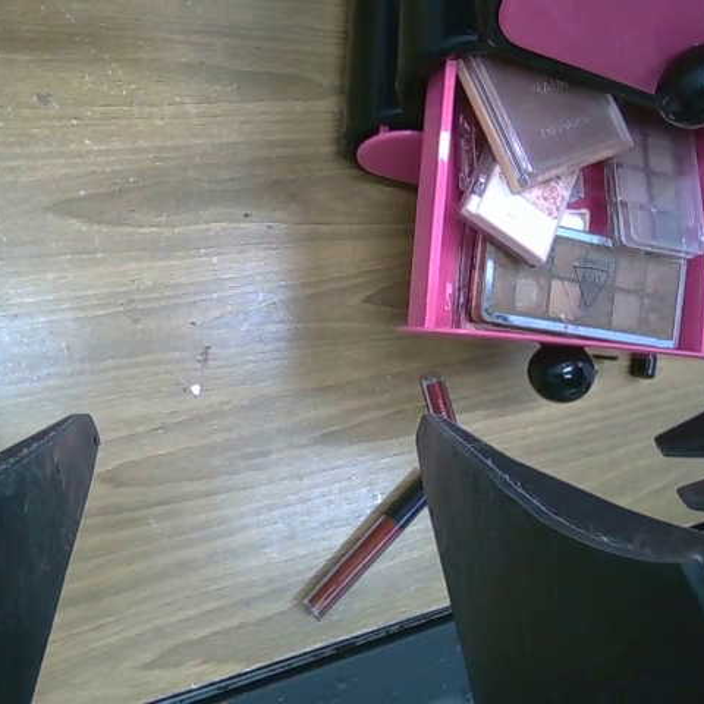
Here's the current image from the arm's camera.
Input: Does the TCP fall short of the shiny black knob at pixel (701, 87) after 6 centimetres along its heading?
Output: yes
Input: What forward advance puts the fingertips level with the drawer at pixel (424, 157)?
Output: about 15.6 centimetres
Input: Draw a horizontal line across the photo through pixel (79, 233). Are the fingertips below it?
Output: yes
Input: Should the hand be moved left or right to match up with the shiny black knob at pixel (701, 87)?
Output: right
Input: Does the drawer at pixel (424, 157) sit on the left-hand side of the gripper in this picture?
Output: no
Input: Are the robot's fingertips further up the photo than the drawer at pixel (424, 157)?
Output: no
